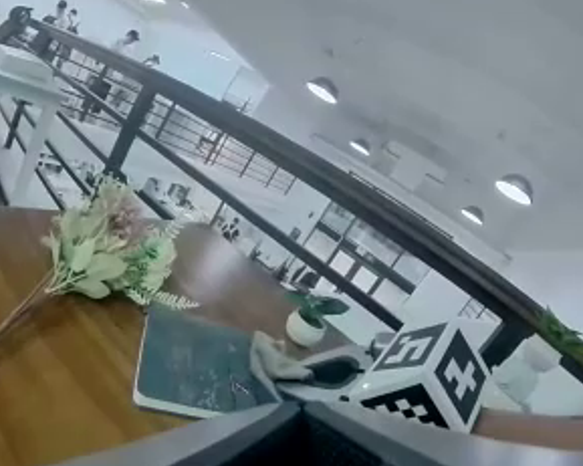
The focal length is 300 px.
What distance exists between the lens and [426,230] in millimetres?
664

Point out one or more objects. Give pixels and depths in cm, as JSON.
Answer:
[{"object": "dark blue notebook", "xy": [196, 364], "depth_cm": 28.7}]

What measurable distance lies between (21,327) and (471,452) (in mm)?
325

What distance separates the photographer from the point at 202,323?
0.356 metres

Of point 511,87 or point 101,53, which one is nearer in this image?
point 101,53

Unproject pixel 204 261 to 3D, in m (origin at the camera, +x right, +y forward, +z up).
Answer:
(-0.160, 0.548, -0.051)

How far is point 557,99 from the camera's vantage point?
253.8 centimetres

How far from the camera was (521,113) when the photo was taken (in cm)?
307.8

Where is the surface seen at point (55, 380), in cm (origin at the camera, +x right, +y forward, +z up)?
(-19.0, 19.3, -11.4)

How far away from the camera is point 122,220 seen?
343 mm

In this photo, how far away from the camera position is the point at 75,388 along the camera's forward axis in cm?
19.8

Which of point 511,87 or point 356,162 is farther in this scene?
point 356,162

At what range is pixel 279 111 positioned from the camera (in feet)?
18.850

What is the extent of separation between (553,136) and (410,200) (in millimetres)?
2927

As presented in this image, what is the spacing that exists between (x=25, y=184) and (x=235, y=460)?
1778 mm

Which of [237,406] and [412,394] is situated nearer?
[412,394]

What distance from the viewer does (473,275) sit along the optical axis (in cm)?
61.1

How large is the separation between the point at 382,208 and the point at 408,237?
0.090 m
